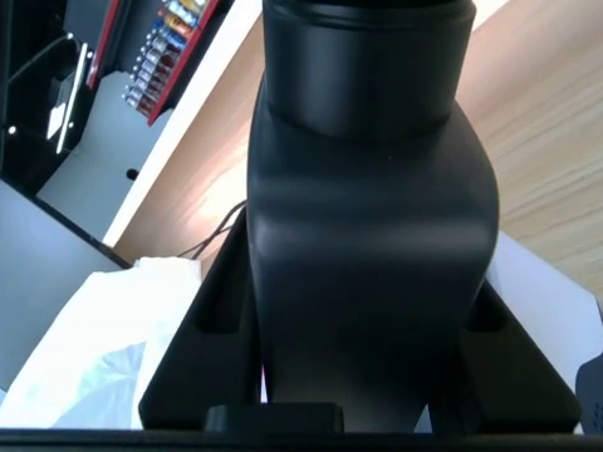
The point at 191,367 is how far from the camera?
approx. 7.4 cm
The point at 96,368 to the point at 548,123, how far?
approx. 36.6 cm
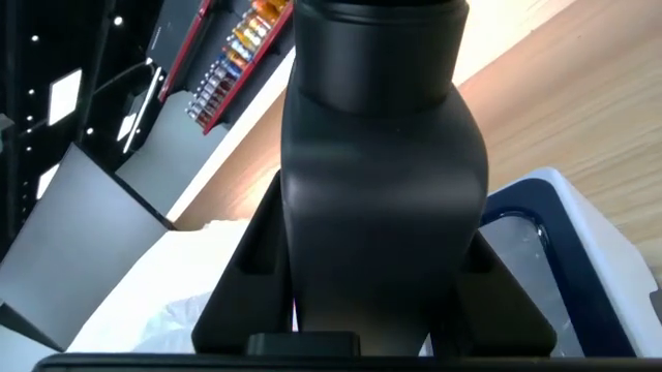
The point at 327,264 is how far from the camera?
approx. 6.9 cm
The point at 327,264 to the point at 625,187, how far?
approx. 18.3 cm
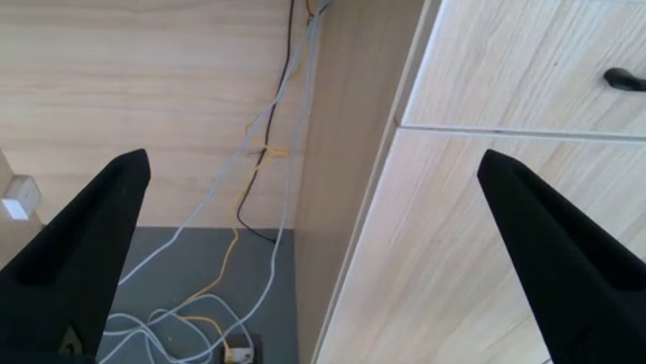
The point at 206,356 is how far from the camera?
approx. 98.4 cm
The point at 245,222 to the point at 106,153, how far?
approx. 39.3 cm
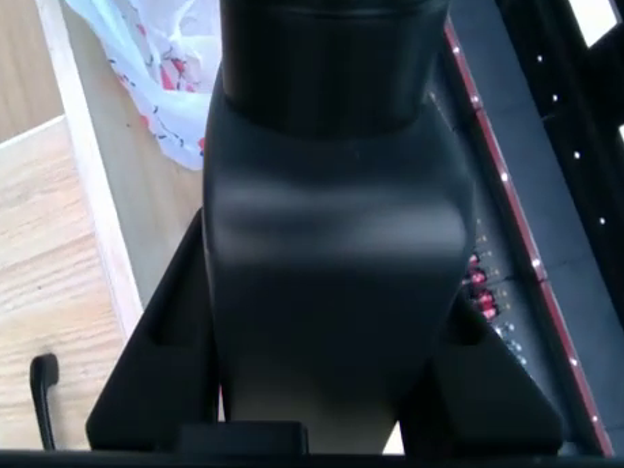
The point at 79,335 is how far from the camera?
approx. 29.1 cm
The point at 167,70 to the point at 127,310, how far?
approx. 29.7 cm
